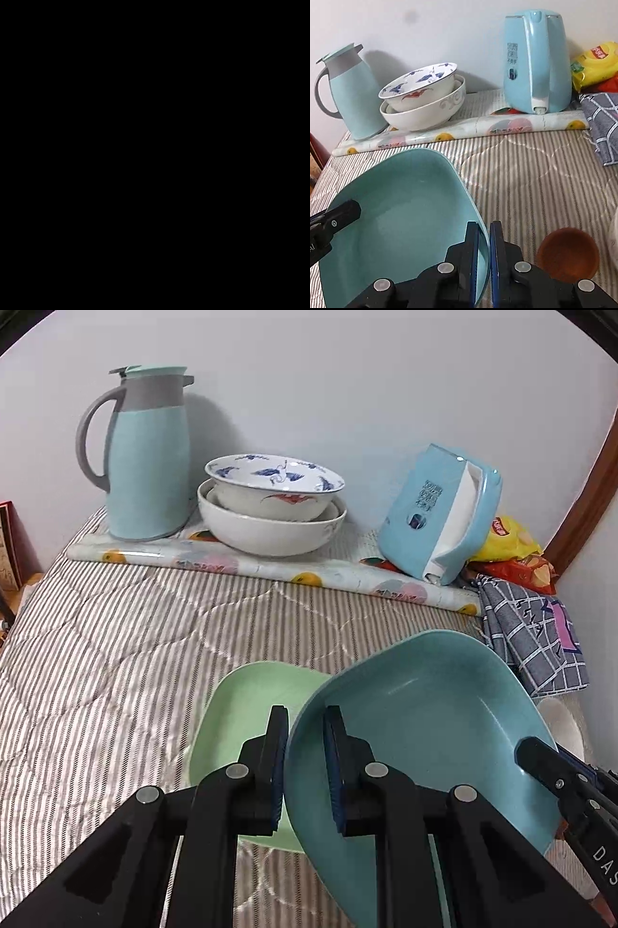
Q: So how far away from us is the large blue plate @ 406,214 in this picture (millimeters)? Tell me briefly.
A: Looks like 154 millimeters.
Q: Of the spot at pixel 463,220 and the blue kettle @ 532,61, which has the smaller depth? Tell me briefly.
A: That would be the spot at pixel 463,220.
Q: Which one is farther, camera-wise: the spot at pixel 536,187 or the spot at pixel 555,131? Tell me briefly.
A: Probably the spot at pixel 555,131.
